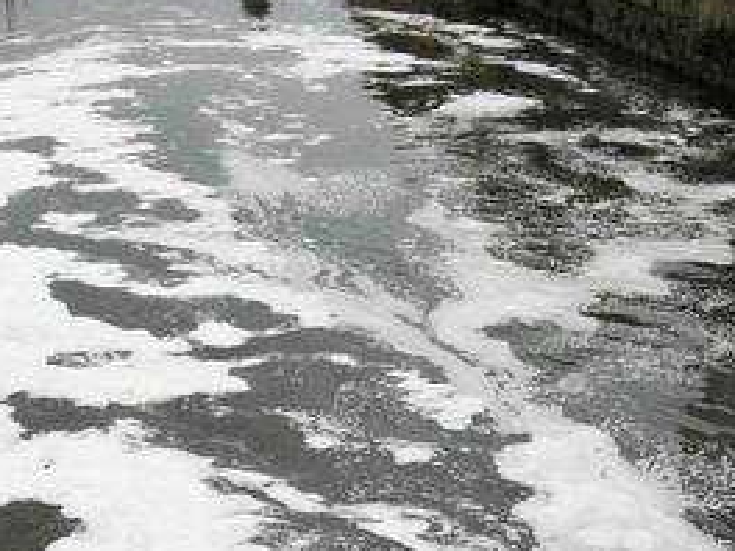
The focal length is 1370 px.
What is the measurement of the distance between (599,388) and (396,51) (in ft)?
61.1

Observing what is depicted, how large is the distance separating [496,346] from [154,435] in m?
2.87

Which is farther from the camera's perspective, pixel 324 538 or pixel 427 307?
pixel 427 307

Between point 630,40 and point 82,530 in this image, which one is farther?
point 630,40

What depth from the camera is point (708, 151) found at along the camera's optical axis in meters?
17.2

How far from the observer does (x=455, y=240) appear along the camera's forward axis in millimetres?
12987

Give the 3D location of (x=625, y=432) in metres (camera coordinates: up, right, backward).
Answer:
(-0.95, 1.54, -8.52)

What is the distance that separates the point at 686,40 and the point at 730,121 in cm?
442

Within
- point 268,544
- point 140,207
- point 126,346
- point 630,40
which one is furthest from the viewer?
point 630,40

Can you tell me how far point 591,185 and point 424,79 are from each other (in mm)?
8374

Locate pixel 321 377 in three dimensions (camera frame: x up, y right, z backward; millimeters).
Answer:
(-687, -315, -9266)

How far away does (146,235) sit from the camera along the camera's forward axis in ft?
42.2

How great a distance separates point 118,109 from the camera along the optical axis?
20.1 m

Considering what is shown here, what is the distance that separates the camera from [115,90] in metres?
22.0

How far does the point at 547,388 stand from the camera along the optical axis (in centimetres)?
923

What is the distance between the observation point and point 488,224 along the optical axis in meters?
13.7

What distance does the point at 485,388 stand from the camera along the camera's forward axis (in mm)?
9177

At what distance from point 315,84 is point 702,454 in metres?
15.3

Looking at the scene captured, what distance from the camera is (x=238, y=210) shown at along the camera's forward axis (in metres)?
13.9

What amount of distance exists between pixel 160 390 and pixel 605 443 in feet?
9.38

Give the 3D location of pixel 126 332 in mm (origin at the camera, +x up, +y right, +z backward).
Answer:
(-428, -1804, -10137)

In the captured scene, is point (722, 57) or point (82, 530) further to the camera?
point (722, 57)

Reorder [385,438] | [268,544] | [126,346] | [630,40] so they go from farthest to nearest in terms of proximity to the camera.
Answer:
[630,40] → [126,346] → [385,438] → [268,544]
